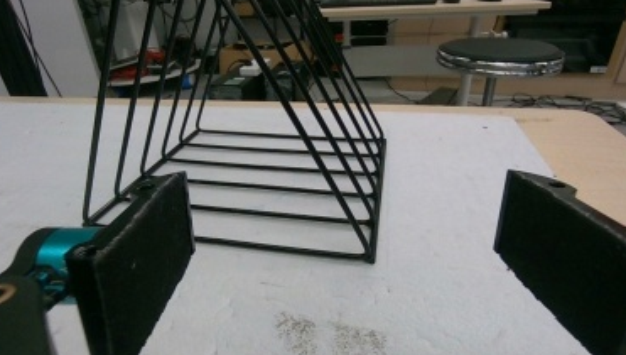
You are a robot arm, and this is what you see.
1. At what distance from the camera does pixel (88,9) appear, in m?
2.503 m
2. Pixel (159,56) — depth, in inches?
106.5 in
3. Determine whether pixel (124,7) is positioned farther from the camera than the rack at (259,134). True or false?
True
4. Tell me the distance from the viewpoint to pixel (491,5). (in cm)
125.7 cm
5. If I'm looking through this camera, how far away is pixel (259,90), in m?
1.725 m
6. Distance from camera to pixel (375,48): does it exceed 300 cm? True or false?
False
